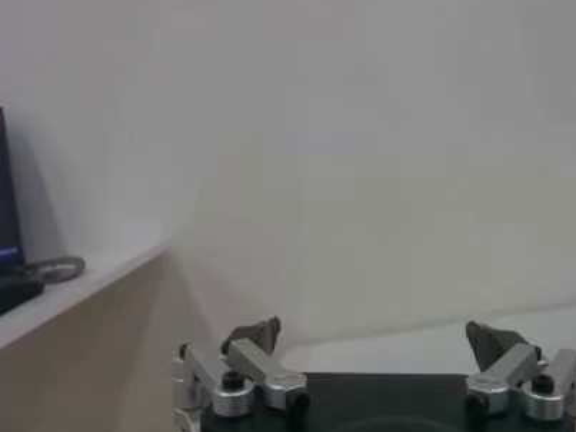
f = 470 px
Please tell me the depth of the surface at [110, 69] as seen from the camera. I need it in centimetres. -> 76.1 cm.
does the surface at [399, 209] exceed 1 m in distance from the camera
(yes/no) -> No.
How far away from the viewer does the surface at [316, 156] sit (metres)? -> 0.699 m.
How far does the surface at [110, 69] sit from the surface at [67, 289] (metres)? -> 0.347 m.
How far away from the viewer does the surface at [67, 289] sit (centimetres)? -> 60.9 cm.
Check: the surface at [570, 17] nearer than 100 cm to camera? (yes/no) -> Yes.
